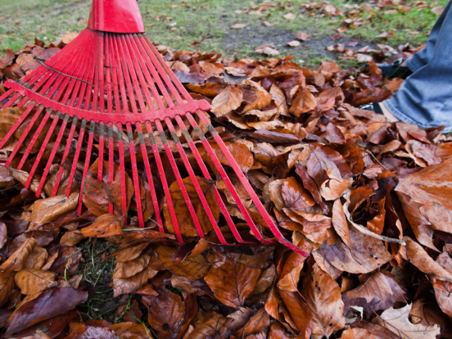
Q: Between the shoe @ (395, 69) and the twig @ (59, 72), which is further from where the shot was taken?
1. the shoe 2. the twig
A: 1
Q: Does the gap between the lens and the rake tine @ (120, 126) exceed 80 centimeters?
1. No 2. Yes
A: 1
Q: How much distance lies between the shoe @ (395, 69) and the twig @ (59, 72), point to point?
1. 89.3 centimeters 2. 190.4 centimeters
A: 1
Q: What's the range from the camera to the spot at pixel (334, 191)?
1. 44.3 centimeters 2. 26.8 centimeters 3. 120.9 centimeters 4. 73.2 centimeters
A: 1
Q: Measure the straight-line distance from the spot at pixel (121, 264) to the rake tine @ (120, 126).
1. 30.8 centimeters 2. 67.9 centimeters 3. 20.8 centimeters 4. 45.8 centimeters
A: 3
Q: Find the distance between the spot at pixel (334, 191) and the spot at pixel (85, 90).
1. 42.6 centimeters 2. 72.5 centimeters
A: 1
